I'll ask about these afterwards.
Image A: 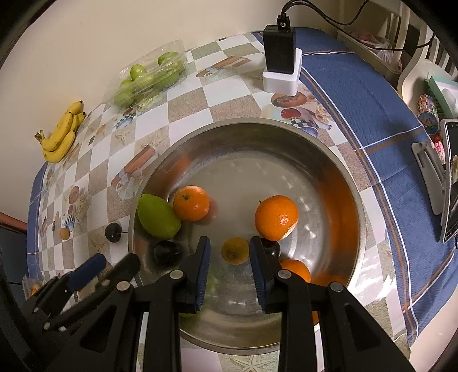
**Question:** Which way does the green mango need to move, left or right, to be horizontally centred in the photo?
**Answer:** Right

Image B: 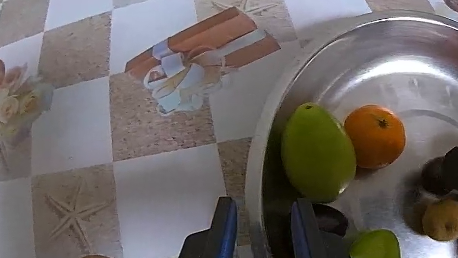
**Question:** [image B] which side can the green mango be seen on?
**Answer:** Right

